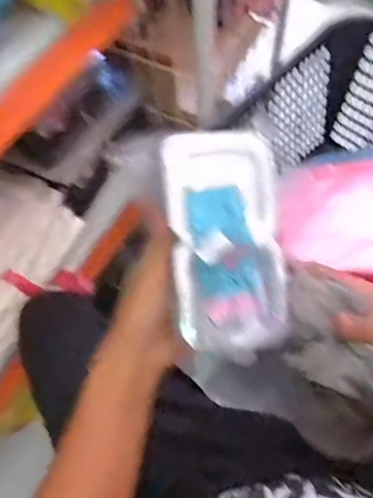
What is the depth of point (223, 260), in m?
0.310
